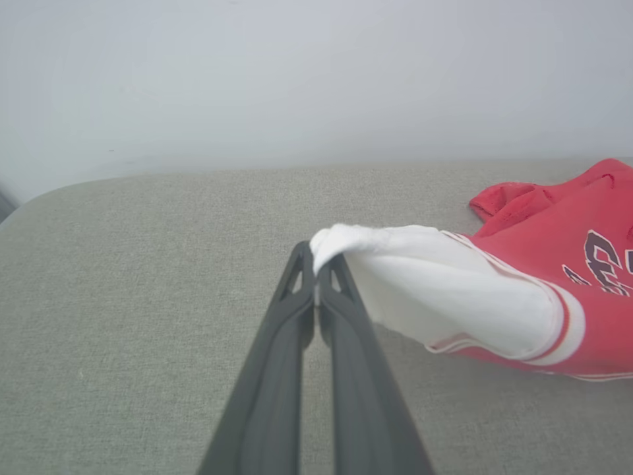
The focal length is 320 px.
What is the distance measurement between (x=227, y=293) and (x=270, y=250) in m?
0.059

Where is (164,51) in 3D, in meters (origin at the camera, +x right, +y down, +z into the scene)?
(-0.232, -0.284, 0.483)

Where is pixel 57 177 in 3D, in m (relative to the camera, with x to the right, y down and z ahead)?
(-0.516, -0.119, 0.640)

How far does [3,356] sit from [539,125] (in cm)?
82.3

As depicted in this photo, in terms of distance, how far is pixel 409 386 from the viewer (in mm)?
227

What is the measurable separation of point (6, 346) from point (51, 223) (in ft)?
0.528

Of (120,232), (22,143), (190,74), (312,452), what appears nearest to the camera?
(312,452)

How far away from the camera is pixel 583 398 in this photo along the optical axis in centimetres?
21.6

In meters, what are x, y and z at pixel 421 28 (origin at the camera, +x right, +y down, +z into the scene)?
(0.158, -0.320, 0.470)

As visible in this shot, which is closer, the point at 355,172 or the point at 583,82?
the point at 355,172

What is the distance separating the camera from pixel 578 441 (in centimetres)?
20.1

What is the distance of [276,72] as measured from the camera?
51.0 cm

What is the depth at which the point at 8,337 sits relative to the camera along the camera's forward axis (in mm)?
267

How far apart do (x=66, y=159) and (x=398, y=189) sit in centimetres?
62.2

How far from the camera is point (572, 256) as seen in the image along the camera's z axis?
0.903 feet

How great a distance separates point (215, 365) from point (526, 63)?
63.8 cm

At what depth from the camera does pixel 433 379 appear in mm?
229

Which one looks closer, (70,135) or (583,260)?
(583,260)

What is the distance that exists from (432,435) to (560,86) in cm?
63.4

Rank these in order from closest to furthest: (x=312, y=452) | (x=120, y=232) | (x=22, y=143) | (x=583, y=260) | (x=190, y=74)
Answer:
(x=312, y=452) < (x=583, y=260) < (x=120, y=232) < (x=190, y=74) < (x=22, y=143)

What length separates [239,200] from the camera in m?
0.383

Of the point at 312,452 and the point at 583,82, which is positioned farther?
the point at 583,82

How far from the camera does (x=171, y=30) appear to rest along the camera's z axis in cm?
46.2
